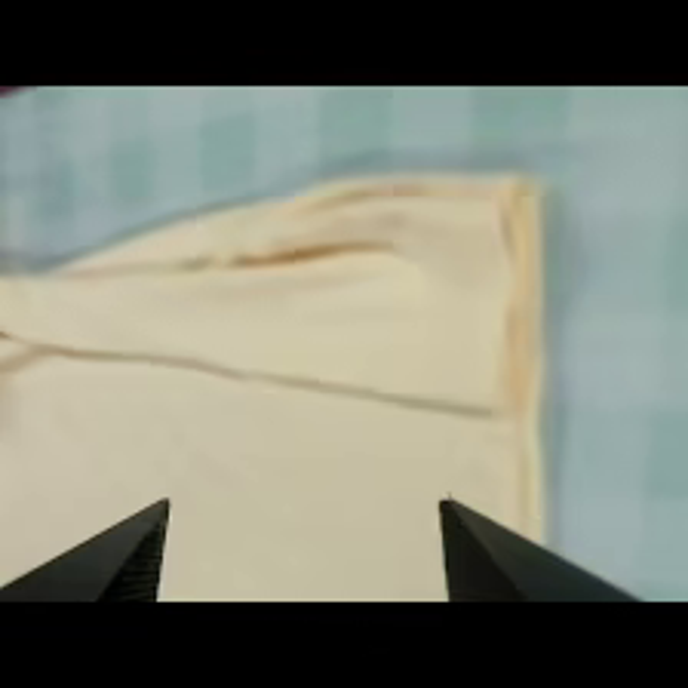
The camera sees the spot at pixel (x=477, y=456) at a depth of 31.1 cm.
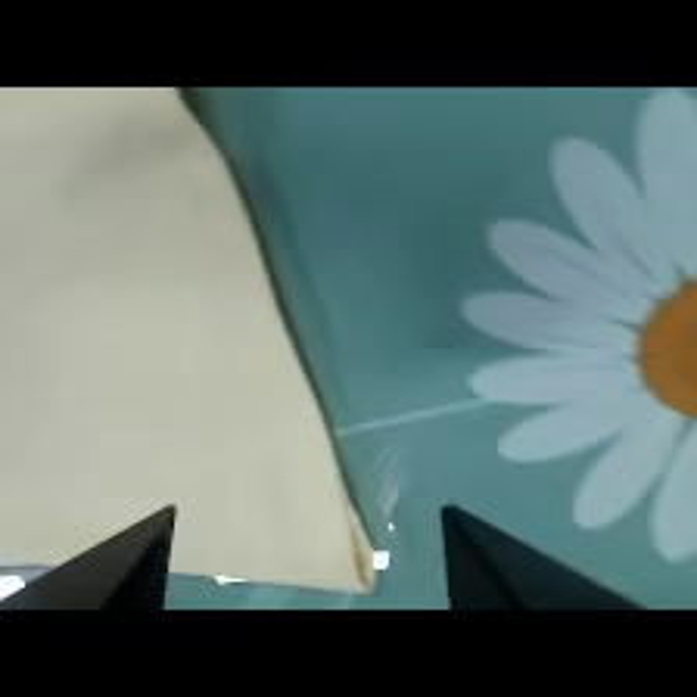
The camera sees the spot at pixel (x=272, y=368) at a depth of 25.0 cm.
